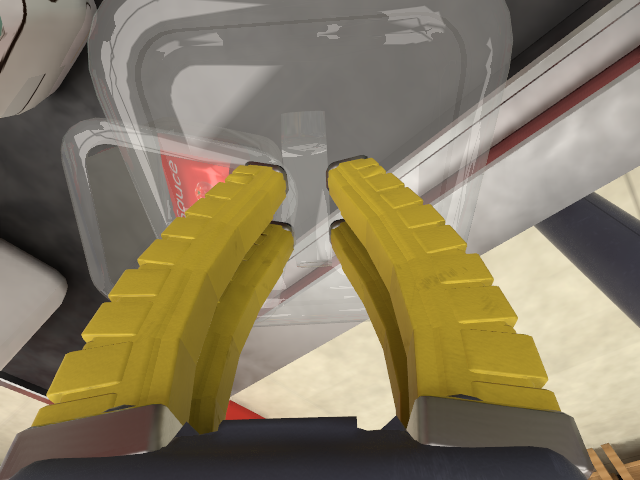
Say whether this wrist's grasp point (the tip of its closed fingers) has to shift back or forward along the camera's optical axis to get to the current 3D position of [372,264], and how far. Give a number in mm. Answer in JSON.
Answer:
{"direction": "back", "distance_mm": 19}

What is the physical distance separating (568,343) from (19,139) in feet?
7.717

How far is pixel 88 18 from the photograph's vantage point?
240 mm

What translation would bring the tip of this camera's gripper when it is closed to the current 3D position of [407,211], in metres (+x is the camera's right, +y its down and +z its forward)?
(0.032, 0.005, -0.045)

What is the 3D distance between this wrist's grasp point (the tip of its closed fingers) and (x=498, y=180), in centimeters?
25.6

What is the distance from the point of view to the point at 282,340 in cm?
45.9

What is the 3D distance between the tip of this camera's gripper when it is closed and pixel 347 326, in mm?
328

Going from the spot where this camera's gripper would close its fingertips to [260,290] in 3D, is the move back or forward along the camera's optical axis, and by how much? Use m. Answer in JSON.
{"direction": "back", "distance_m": 0.019}

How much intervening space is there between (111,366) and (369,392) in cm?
226.3

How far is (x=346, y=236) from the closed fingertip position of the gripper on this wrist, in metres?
0.021

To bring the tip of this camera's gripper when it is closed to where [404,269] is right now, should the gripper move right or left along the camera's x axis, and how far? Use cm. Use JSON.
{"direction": "right", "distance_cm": 2.7}

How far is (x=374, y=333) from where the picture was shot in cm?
175.6

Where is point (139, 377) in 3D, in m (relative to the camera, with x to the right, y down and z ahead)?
(-0.036, 0.027, 0.064)

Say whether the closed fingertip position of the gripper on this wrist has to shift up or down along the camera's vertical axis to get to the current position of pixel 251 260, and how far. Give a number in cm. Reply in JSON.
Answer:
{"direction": "down", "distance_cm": 2.3}

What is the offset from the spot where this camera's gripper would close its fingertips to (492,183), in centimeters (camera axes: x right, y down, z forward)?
(17.7, -4.2, 17.6)

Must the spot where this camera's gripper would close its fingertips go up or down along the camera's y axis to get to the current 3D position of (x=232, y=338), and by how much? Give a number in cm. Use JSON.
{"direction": "down", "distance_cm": 4.7}

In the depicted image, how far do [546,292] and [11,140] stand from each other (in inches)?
76.19

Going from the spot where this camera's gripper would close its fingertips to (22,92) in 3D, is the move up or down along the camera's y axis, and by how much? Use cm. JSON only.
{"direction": "up", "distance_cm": 9.2}

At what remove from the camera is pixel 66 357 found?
0.068m

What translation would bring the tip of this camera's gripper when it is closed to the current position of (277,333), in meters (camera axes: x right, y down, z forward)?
(-0.055, 0.145, 0.304)
